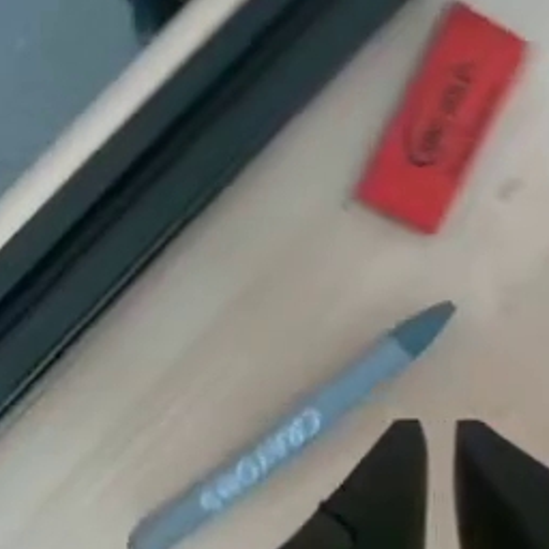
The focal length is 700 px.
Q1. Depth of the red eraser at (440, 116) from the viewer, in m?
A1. about 0.149 m

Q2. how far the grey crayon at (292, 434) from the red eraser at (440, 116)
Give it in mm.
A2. about 76 mm

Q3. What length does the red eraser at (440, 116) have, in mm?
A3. about 47 mm

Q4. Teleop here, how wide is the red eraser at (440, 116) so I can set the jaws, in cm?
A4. about 1.9 cm

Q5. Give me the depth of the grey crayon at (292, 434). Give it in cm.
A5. about 15.3 cm

